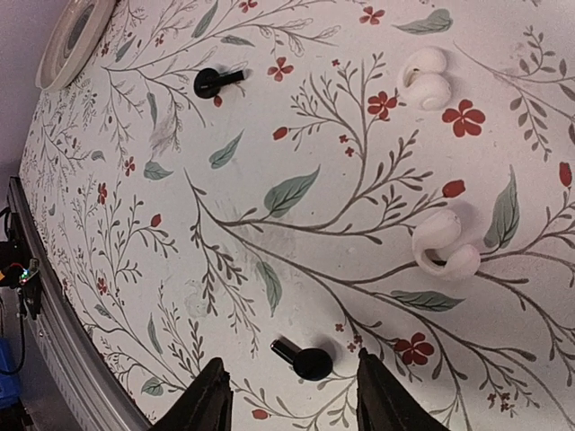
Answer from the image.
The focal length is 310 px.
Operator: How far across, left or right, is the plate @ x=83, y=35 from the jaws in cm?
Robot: Left 21.9 centimeters
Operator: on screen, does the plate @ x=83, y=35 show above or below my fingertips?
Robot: Above
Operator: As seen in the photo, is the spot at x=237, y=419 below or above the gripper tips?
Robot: Below
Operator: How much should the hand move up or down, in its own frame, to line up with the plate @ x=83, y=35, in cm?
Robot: Up 15.8 centimeters
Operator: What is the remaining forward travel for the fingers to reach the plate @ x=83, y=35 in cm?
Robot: About 23.4 centimeters
